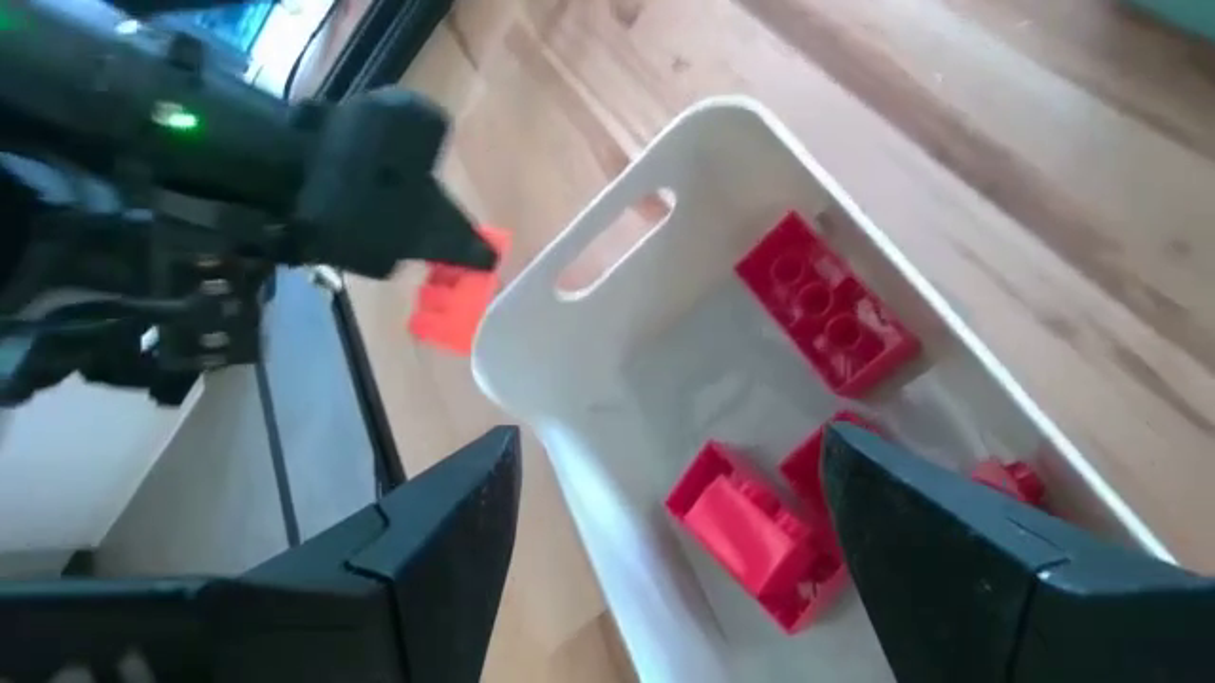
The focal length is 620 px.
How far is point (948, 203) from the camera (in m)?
0.22
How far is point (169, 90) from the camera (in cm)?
17.6
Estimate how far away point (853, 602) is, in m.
0.21
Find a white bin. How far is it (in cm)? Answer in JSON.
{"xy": [648, 367], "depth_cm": 28.1}
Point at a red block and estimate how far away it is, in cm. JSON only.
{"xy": [841, 325], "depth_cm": 21.1}
